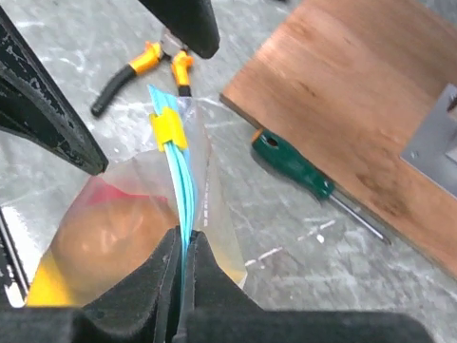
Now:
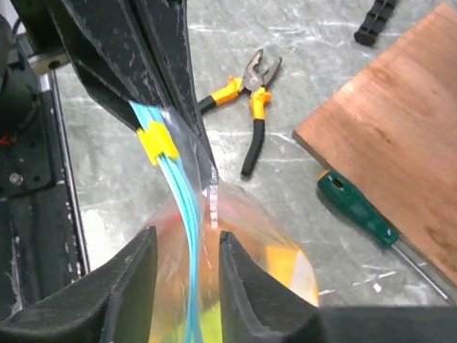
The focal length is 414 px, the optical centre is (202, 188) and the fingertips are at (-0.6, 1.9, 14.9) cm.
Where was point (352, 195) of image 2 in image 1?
[287, 152]
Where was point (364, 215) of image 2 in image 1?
[300, 170]
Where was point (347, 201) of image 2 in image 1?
[283, 159]
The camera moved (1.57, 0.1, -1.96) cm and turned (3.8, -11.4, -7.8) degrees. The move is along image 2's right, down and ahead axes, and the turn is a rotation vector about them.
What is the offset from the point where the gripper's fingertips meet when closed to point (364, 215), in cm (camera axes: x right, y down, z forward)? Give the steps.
Match in image 1: (300, 170)
Lens distortion: small
Corrected for the turn = (300, 170) rotated by (-3.8, 11.4, 7.8) degrees = (392, 217)
Shift in x = 392 - 364 = 28 px
Pixels from centre = 392 - 202 = 190 px
Depth = (focal length · move right - pixels from centre · move ahead) / shift = (414 · 1.57 - 190 · (-1.96)) / 28 = (649.98 - (-372.4)) / 28 = 1022.38 / 28 = 36.5 cm
Right of the camera = (x - centre x) · depth / focal length = (364 - 202) · 36.5 / 414 = 14.3 cm
Down from the camera = (y - centre y) · depth / focal length = (215 - 188) · 36.5 / 414 = 2.4 cm
From the fingertips = (right, down, depth) - fingertips = (14.3, 2.4, 36.5) - (-0.6, 1.9, 14.9) = (14.9, 0.5, 21.6) cm
Between the fingers? no
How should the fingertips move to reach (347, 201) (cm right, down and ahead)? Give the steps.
Match in image 1: (283, 159)
Lens distortion: small
Corrected for the turn = (283, 159) rotated by (-3.8, 11.4, 7.8) degrees = (374, 203)
Shift in x = 374 - 347 = 27 px
Pixels from centre = 374 - 202 = 172 px
Depth = (focal length · move right - pixels from centre · move ahead) / shift = (414 · 1.57 - 172 · (-1.96)) / 27 = (649.98 - (-337.12)) / 27 = 987.1 / 27 = 36.6 cm
Right of the camera = (x - centre x) · depth / focal length = (347 - 202) · 36.6 / 414 = 12.8 cm
Down from the camera = (y - centre y) · depth / focal length = (201 - 188) · 36.6 / 414 = 1.1 cm
From the fingertips = (right, down, depth) - fingertips = (12.8, 1.1, 36.6) - (-0.6, 1.9, 14.9) = (13.4, -0.8, 21.7) cm
Between the fingers? no
